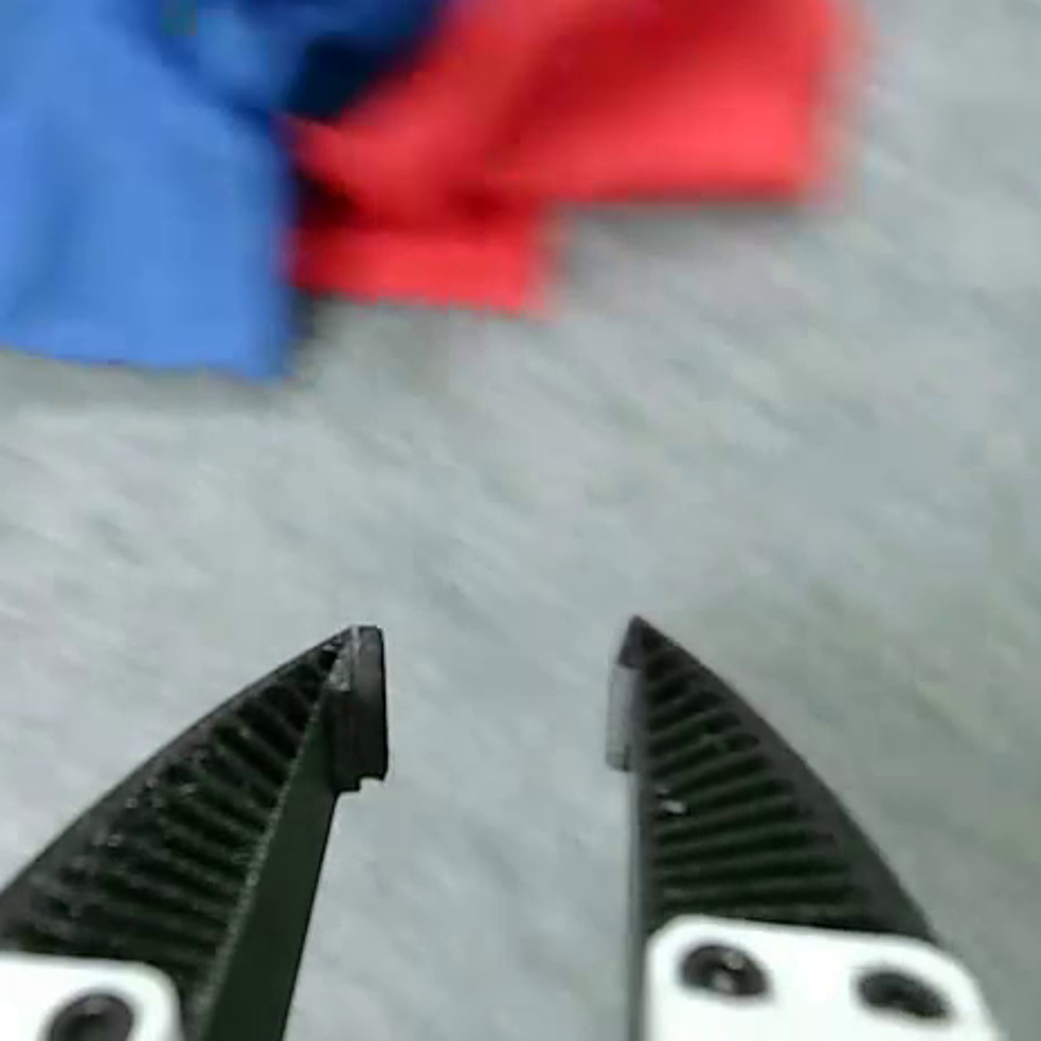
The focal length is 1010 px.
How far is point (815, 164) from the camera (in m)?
0.241
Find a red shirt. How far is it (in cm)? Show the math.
Position in the image: (631, 97)
Edge pixels: (292, 137), (840, 137)
Apparent size = 840 - 292 = 548 px
Real size ≈ 13.0 cm
Depth = focal length × real size / apparent size = 1010 × 13.0 / 548 = 24.0 cm
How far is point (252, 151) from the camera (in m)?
0.233
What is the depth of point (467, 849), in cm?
22.8
